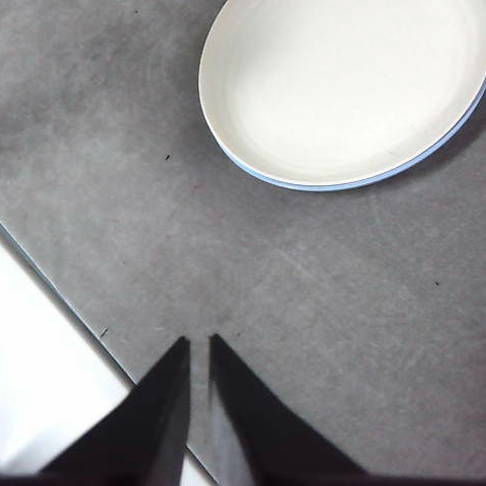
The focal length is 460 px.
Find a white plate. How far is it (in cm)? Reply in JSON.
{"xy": [351, 85], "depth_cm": 33.8}
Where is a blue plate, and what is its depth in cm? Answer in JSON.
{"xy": [340, 187], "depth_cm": 30.3}
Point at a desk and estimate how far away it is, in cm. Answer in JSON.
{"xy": [119, 203], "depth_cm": 40.0}
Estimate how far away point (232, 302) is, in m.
0.332
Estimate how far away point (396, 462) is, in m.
0.264
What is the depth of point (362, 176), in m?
0.299
